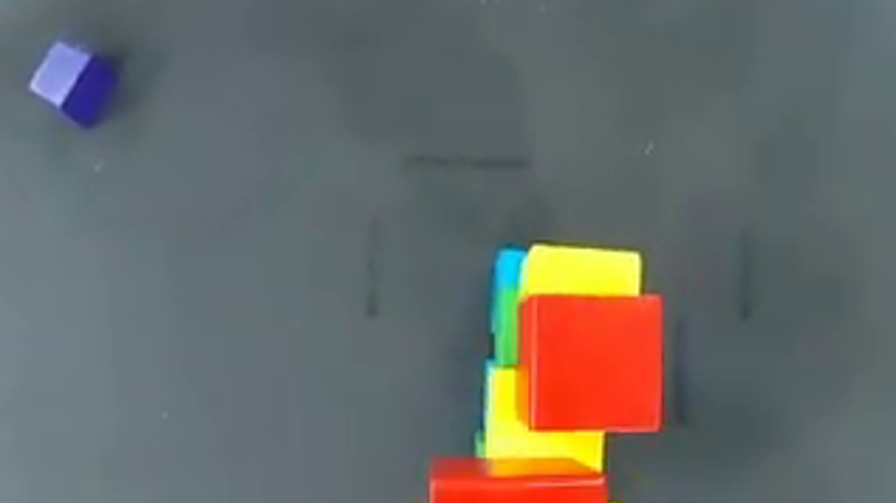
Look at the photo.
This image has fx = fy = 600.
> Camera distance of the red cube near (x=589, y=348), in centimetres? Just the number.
12.8
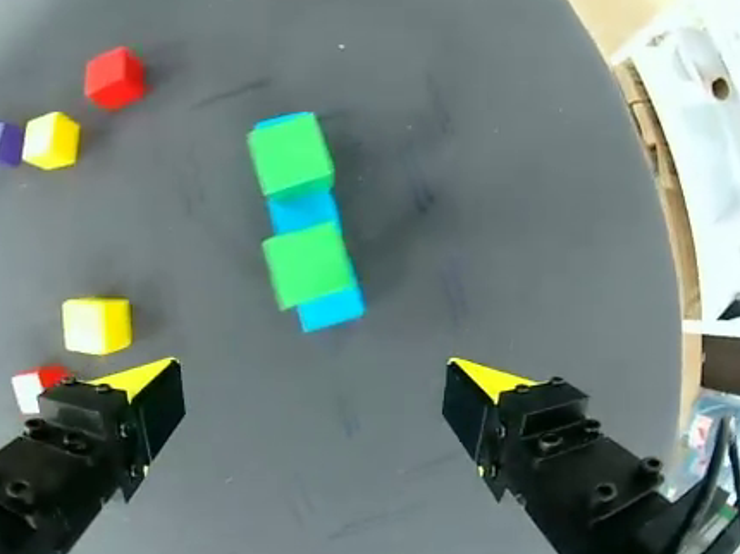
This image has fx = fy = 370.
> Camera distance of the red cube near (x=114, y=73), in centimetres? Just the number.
19.1
